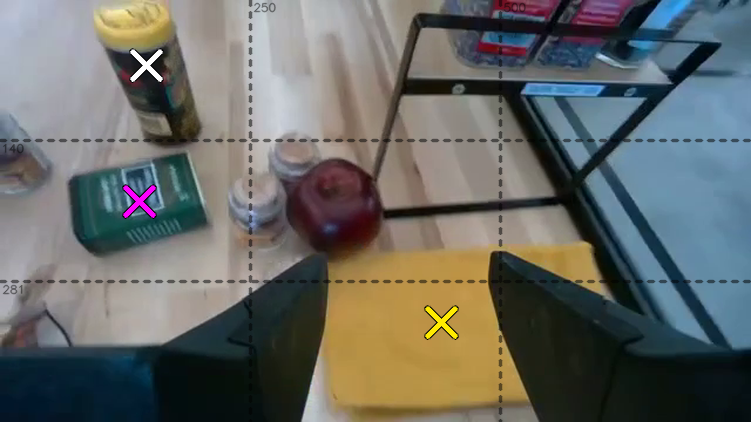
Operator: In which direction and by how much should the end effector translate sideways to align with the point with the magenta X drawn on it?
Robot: 17.6 cm to the left
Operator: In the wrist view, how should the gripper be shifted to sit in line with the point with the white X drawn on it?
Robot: 17.2 cm to the left, 5.7 cm up
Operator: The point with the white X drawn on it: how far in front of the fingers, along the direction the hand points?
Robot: Around 18.8 cm
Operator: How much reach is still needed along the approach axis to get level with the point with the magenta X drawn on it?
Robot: Around 15.3 cm
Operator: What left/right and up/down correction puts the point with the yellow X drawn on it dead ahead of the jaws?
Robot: 3.8 cm to the right, 12.3 cm down
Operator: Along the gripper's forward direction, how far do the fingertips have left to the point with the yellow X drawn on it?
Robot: Around 13.8 cm
